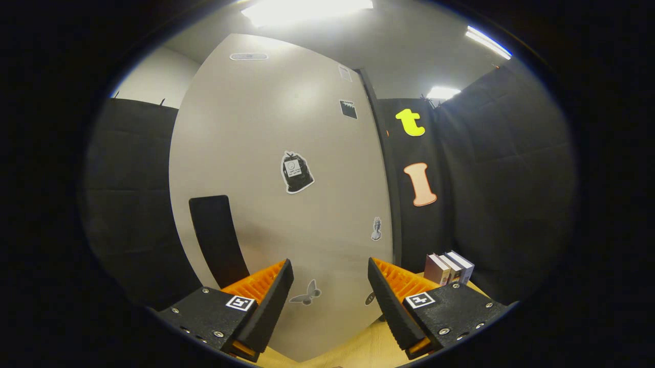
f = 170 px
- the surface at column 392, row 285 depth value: 3.7 in
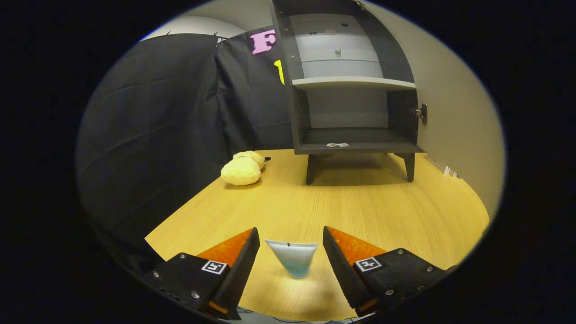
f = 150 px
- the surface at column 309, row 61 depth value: 18.5 in
